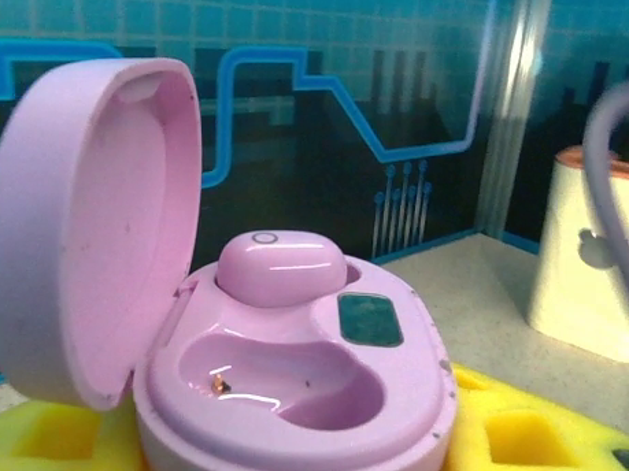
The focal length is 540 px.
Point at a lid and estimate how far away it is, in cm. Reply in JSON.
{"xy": [92, 193], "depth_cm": 6.6}
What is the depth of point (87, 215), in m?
0.064
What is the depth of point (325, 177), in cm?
70.7
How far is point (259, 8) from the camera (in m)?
0.578
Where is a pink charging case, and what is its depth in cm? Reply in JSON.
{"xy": [284, 368], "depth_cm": 6.8}
